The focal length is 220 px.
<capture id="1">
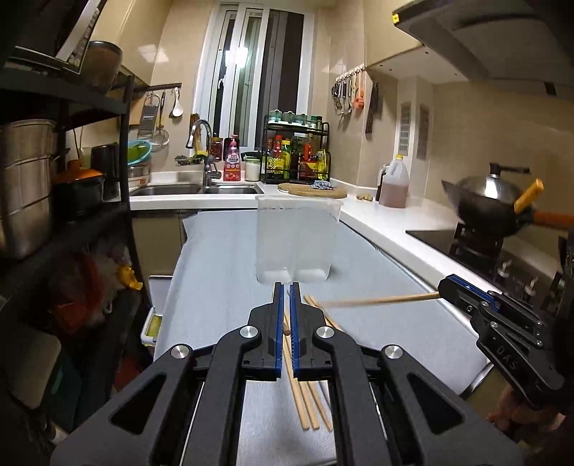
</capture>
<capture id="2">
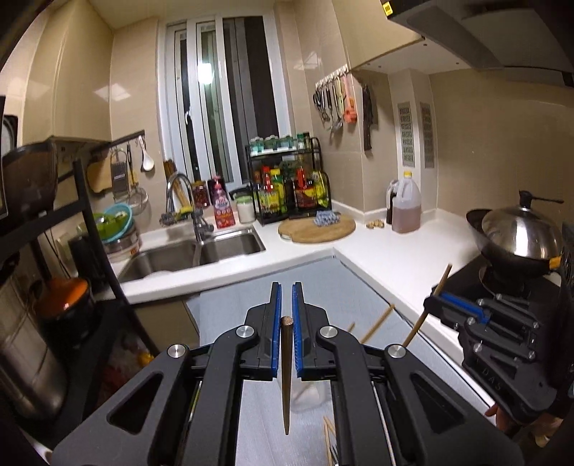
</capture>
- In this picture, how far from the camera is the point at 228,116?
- 1146 mm.
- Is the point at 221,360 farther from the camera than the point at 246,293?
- No.
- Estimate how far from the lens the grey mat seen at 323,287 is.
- 661 mm.
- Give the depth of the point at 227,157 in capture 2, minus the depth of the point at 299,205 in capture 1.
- 866 mm.
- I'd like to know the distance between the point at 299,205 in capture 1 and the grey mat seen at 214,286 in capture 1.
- 204 mm.
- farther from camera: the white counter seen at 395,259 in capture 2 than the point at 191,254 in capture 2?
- No.
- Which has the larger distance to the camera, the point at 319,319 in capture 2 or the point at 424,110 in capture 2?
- The point at 424,110 in capture 2.
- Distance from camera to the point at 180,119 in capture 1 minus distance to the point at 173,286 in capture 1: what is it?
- 749 mm.
